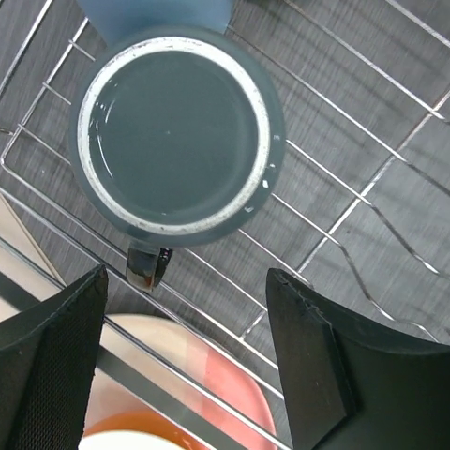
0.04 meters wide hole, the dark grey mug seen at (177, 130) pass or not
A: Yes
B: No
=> B: No
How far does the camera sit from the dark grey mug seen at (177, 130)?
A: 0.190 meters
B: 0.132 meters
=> B: 0.132 meters
